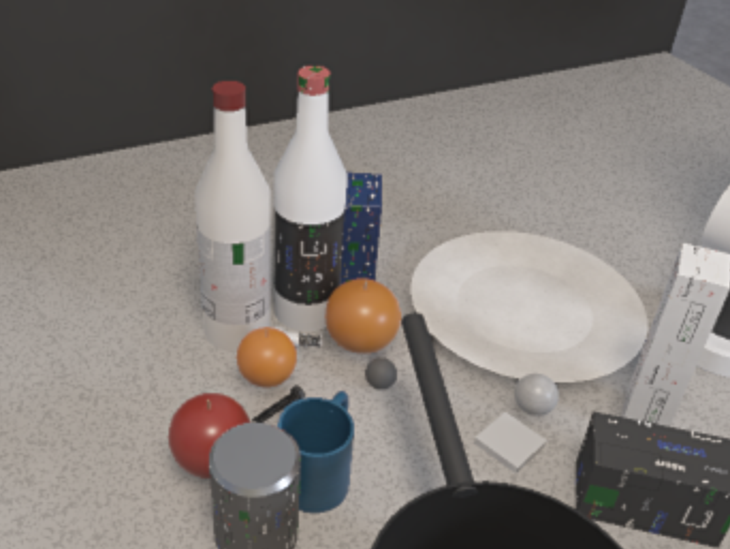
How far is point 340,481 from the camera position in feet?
2.434

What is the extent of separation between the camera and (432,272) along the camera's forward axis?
1021 mm

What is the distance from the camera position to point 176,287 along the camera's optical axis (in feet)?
3.229

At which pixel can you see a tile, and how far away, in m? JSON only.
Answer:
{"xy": [511, 443], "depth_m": 0.827}

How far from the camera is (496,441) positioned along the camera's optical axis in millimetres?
828

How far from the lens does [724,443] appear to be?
2.503 feet

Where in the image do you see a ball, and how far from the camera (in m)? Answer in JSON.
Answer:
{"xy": [536, 394], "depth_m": 0.843}

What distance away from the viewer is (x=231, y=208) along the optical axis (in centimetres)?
78.9

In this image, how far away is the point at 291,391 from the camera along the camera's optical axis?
33.81 inches

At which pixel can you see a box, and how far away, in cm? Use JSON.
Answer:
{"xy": [658, 479], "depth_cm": 72.9}

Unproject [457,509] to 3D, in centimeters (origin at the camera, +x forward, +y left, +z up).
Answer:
(67.0, -7.2, -18.5)

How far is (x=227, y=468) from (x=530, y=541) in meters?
0.249

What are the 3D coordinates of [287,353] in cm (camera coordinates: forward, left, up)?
(84.3, 8.1, -8.1)

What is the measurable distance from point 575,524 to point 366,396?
0.916 ft

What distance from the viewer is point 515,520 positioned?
26.63 inches

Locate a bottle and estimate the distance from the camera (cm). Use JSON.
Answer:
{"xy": [233, 229], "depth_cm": 80.3}
